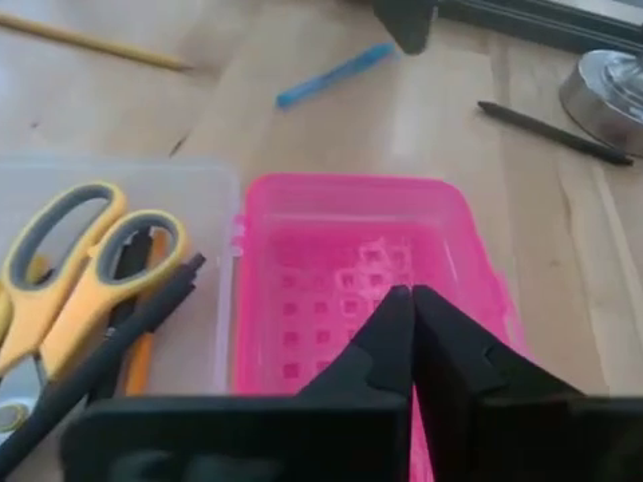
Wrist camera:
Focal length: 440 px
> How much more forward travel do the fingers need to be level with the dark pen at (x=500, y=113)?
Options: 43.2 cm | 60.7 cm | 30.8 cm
30.8 cm
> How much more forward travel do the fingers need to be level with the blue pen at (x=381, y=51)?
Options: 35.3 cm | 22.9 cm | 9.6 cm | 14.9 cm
35.3 cm
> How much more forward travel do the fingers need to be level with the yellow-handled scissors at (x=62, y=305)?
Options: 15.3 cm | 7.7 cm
7.7 cm
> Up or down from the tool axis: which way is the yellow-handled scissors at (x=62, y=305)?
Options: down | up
down
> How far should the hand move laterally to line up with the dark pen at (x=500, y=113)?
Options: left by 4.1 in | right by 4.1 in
right by 4.1 in
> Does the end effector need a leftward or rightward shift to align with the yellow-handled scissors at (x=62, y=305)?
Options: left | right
left
